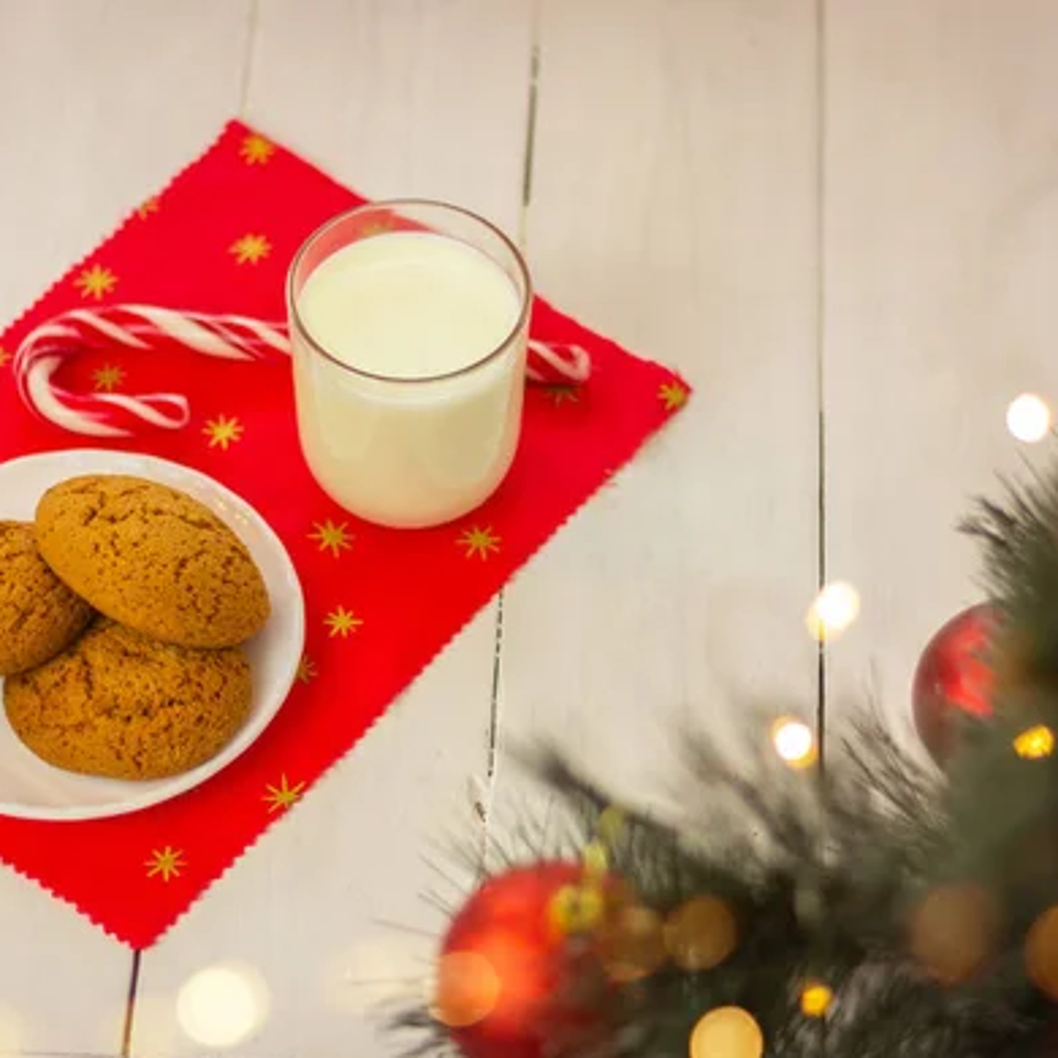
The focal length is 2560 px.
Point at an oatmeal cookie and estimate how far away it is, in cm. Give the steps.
Pixel: (128, 703)
Endpoints: (6, 709), (250, 695)
Span in pixels = √((250 - 6)² + (709 - 695)²) = 244 px
True span ≈ 7.1 cm
Depth = focal length · true span / span in pixels = 2560 · 7.1 / 244 = 74.5 cm
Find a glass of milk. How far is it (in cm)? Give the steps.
Pixel: (408, 359)
Endpoints: (408, 202), (410, 527)
Span in pixels = √((410 - 408)² + (527 - 202)²) = 325 px
True span ≈ 10.0 cm
Depth = focal length · true span / span in pixels = 2560 · 10.0 / 325 = 78.8 cm
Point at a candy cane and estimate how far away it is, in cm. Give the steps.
Pixel: (193, 337)
Endpoints: (14, 364), (584, 354)
Span in pixels = √((584 - 14)² + (364 - 354)²) = 570 px
True span ≈ 18.6 cm
Depth = focal length · true span / span in pixels = 2560 · 18.6 / 570 = 83.5 cm
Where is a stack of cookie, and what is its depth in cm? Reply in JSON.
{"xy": [88, 622], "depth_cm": 75.7}
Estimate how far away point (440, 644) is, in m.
0.80
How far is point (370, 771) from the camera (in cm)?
78.4
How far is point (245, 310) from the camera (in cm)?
86.2
